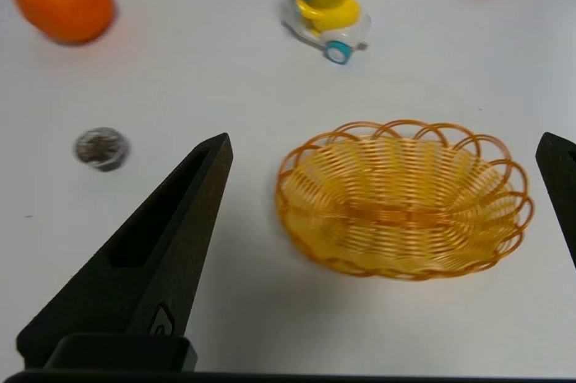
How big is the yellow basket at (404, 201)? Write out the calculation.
Physical size ≈ 20.9 cm
Edges: (275, 189), (533, 210)
Apparent size = sqrt((533 - 275)^2 + (210 - 189)^2) = 259 px
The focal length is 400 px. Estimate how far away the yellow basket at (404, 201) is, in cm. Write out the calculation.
Distance = focal length * physical size / apparent size = 400 * 20.9 / 259 = 32.3 cm
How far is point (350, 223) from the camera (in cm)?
30.2
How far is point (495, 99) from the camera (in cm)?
38.4
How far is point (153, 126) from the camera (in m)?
0.361
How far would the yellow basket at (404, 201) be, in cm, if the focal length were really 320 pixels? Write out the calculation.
Distance = focal length * physical size / apparent size = 320 * 20.9 / 259 = 25.8 cm
